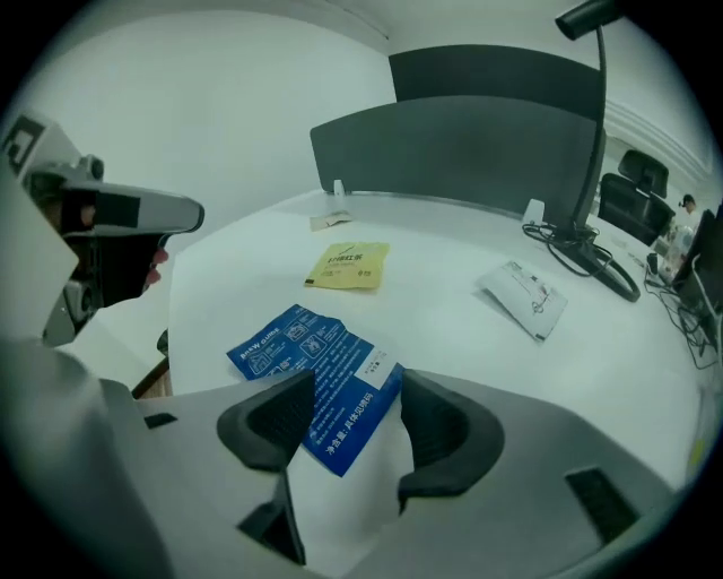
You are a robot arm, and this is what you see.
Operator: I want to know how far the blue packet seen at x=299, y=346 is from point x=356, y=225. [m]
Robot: 0.259m
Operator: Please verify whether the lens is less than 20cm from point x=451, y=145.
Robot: no
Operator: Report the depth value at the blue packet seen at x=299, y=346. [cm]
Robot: 13.2cm
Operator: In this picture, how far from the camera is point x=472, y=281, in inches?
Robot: 6.6in
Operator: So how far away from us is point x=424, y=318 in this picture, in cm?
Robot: 14.4cm
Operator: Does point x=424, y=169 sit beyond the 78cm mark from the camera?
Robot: no
